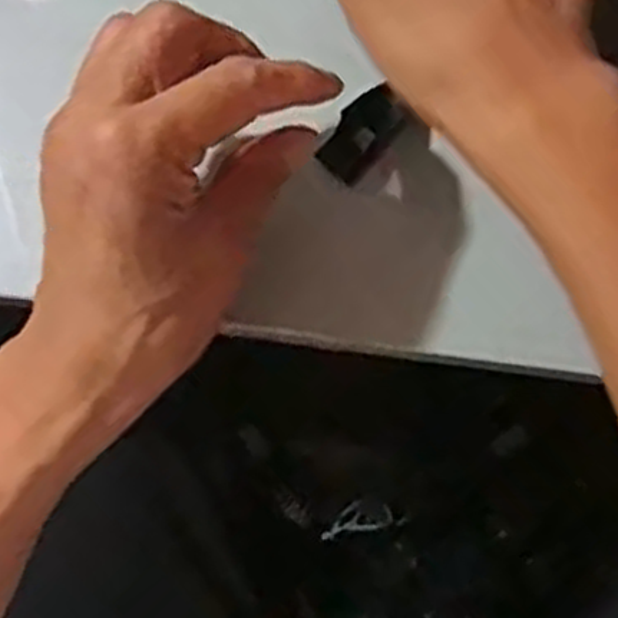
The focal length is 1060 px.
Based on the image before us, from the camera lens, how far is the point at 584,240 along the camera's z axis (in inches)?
11.75

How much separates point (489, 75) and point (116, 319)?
0.13 m

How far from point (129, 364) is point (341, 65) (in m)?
0.14

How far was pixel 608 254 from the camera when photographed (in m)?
0.30

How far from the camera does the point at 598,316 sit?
0.30m

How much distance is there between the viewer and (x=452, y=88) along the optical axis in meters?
0.30

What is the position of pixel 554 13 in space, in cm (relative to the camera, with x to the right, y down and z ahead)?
(7.1, -8.5, 29.9)

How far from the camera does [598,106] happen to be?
0.955 ft

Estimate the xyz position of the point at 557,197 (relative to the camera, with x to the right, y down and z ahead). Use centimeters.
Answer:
(7.1, -3.2, 29.8)

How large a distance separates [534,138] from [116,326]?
0.13 meters

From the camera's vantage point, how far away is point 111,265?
0.31 meters

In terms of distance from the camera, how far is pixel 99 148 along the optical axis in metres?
0.30

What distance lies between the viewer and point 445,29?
0.992ft

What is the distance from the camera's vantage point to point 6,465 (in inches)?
12.94

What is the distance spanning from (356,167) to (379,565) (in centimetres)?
26.1

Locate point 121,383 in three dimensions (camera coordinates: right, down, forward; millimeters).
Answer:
(-55, 22, 324)
